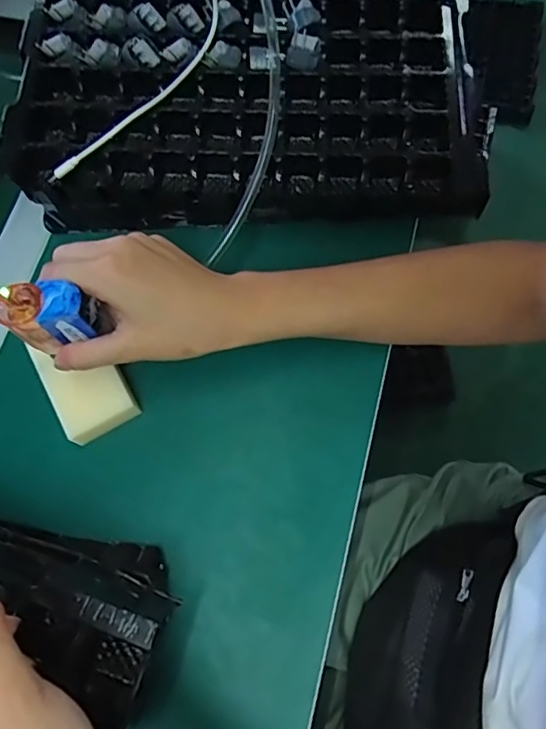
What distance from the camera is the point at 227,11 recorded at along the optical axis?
451 mm

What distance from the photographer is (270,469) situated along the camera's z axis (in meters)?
0.402

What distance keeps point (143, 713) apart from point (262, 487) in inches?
6.33

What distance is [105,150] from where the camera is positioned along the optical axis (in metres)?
0.420

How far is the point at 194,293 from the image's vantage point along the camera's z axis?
357 mm

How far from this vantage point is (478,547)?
429 millimetres

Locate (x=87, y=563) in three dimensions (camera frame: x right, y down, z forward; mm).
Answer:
(-116, 124, 349)

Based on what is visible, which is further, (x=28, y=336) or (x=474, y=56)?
(x=474, y=56)

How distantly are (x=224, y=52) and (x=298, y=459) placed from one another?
32.8 cm

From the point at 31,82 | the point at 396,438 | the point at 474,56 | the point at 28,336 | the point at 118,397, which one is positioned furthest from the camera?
the point at 474,56

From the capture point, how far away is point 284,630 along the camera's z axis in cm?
37.5

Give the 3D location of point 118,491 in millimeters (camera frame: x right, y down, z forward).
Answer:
(-112, 92, 404)

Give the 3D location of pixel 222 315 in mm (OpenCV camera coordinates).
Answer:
(-33, -32, 364)

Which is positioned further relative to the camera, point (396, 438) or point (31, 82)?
point (396, 438)

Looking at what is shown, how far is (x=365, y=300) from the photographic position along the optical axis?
0.374 m

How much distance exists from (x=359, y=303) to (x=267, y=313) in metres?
0.063

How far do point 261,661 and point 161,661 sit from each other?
6.6 centimetres

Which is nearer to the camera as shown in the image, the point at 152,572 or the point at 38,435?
the point at 152,572

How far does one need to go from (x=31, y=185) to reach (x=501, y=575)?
452mm

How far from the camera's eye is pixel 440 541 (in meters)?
0.464

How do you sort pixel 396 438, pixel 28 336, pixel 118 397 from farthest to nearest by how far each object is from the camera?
pixel 396 438, pixel 118 397, pixel 28 336

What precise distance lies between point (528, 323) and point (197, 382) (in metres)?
0.242

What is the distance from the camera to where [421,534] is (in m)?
0.487
